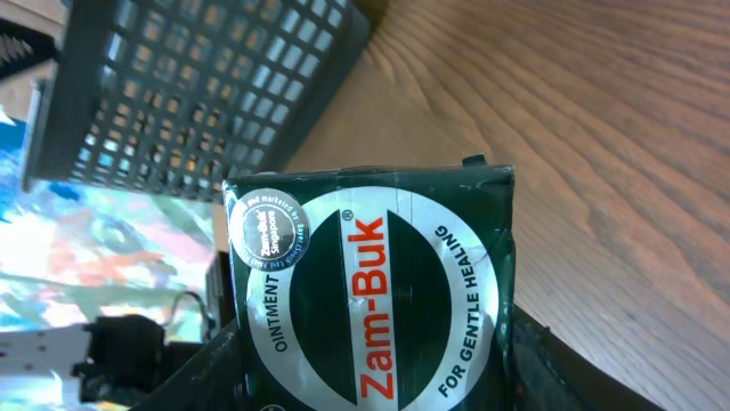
Operator: How far off is the point at 381,276 from whoever took this picture (inches)?
Robot: 3.0 in
Operator: How much distance separates the camera from the point at 41,26 (inches)?
Robot: 26.1 in
Operator: Estimate, in the real 3D scene, the distance from the point at 712,190 to the point at 191,210. Give it in inches.
Robot: 38.0 in
Operator: Of the two, the point at 191,210 and the point at 712,190, which is closest to the camera?
Robot: the point at 712,190
